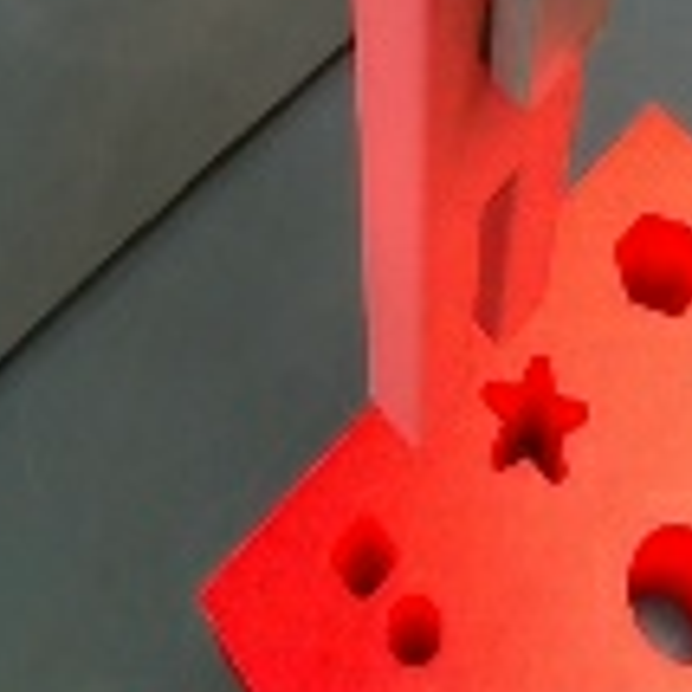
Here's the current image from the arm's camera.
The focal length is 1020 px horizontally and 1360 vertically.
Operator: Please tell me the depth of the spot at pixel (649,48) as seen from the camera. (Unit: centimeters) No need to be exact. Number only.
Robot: 48
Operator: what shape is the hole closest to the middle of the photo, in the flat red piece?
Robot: a five-pointed star
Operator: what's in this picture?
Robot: a flat red piece with variously shaped holes sits on a dark grey surface, with an upright reddish part standing over it.
